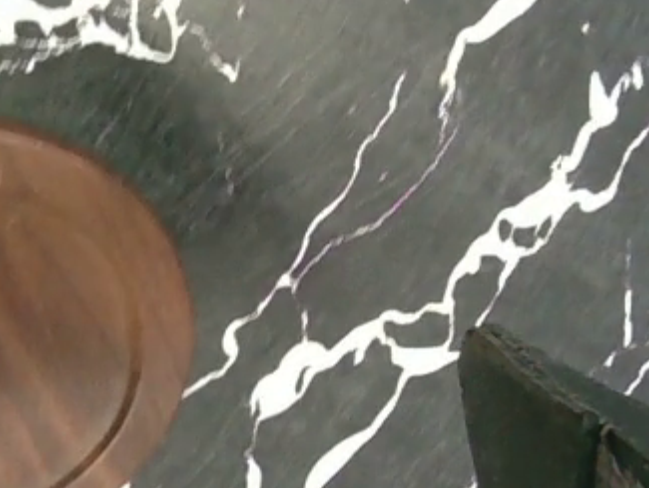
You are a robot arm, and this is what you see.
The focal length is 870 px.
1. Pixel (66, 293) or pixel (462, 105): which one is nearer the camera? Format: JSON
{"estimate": "pixel (66, 293)"}
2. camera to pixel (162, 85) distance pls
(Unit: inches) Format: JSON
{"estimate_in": 6.1}
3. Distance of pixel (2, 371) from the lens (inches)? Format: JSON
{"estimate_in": 6.1}
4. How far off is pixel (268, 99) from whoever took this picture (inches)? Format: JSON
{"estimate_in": 6.5}
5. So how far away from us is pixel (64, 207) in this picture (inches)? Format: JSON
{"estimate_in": 5.8}
